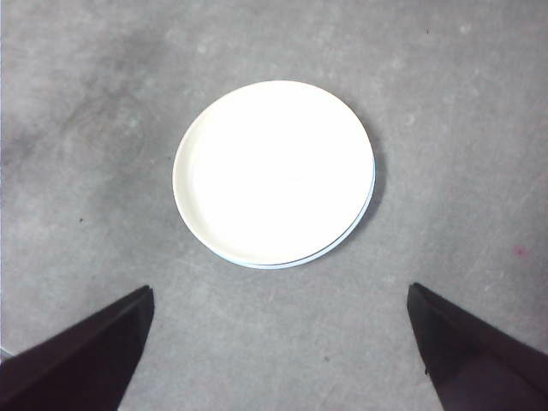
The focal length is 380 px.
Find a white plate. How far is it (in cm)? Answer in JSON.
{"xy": [274, 171], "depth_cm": 41.8}
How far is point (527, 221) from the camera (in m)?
0.350
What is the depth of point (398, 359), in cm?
32.5
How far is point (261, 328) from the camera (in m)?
0.359
